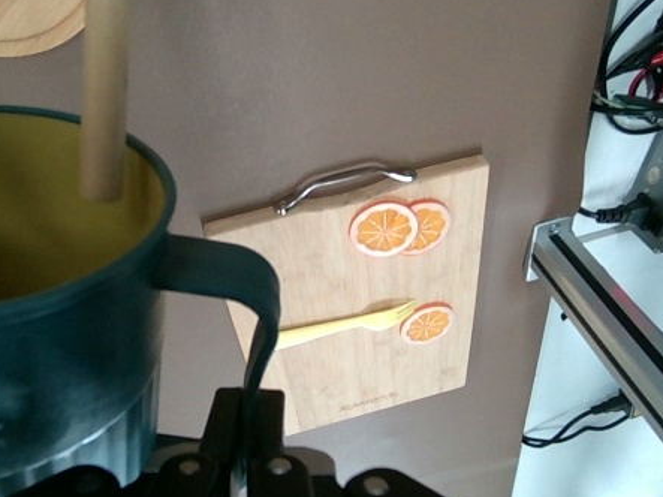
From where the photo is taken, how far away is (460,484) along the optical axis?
949 millimetres

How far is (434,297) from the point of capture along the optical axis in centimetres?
58.0

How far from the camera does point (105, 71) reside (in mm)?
111

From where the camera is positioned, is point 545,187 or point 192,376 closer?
point 545,187

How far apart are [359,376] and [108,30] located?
568 mm

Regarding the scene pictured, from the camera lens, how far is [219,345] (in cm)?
56.7

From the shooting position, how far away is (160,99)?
1.249 ft

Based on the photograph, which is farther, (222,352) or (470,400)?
(470,400)

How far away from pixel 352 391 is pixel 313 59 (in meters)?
0.392

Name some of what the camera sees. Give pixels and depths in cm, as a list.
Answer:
- peg (108, 26): 10.7 cm

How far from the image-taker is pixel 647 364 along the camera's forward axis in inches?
18.62

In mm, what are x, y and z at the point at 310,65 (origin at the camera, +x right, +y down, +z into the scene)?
(-15, -127, 396)

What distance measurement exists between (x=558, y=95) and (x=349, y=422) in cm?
45.4

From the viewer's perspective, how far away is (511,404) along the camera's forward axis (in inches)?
31.89

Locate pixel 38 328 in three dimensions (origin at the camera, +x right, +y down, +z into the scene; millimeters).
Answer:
(-49, 13, 93)

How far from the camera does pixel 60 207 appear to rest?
14.8 centimetres

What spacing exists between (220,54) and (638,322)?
396 mm

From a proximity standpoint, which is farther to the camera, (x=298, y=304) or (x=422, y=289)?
(x=422, y=289)
